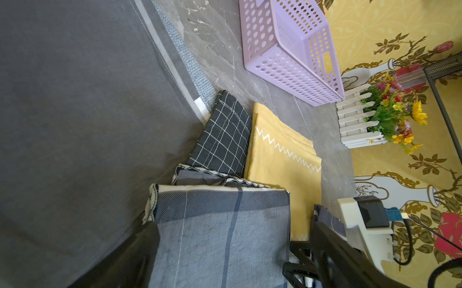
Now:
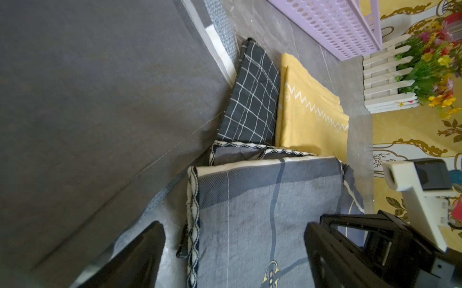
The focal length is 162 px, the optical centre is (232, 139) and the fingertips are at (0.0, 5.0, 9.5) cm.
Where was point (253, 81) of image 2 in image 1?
[225, 120]
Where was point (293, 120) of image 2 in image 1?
[261, 158]
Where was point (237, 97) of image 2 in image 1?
[210, 131]
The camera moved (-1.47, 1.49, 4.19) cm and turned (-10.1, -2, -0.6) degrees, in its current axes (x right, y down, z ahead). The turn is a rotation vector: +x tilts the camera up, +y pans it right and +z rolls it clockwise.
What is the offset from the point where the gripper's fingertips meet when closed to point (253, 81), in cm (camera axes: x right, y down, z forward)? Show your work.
Same point in image 1: (225, 120)
Lens distortion: small, but non-square pixels can throw off triangulation
Depth ≈ 16.6 cm
Right of the camera ≈ 2.2 cm
Down from the camera ≈ -5.6 cm
Offset = (right, down, depth) - fingertips = (2.2, -5.6, 16.6) - (0.0, 5.0, 9.5) = (2.2, -10.6, 7.1) cm
Between the fingers? no
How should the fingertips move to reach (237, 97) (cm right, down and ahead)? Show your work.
Same point in image 1: (210, 131)
Lens distortion: small, but non-square pixels can throw off triangulation
Depth ≈ 15.3 cm
Right of the camera ≈ 0.5 cm
Down from the camera ≈ -3.7 cm
Offset = (right, down, depth) - fingertips = (0.5, -3.7, 15.3) - (0.0, 5.0, 9.5) = (0.5, -8.7, 5.8) cm
Between the fingers? no
